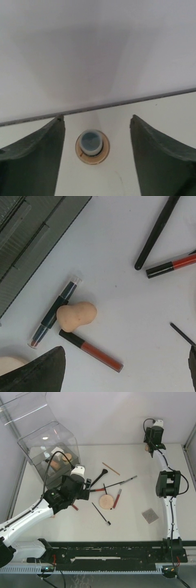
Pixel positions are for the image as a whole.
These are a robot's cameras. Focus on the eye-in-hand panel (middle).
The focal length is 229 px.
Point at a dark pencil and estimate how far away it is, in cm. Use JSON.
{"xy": [54, 310], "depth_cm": 33.0}
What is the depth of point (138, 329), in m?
0.33
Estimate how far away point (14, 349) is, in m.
0.34
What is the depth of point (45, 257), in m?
0.35
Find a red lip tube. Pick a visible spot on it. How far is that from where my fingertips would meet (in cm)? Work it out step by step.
Where the fingertips would meet: pixel (126, 351), depth: about 14.9 cm
Red lip tube: pixel (96, 351), depth: about 32.5 cm
Ahead = object depth - fingertip depth = 32.5 - 14.9 = 17.6 cm
Right of the fingertips: about -4.4 cm
Down from the fingertips: about 2.1 cm
Total distance = sqrt(ahead^2 + right^2 + down^2) = sqrt(17.6^2 + (-4.4)^2 + 2.1^2) = 18.3 cm
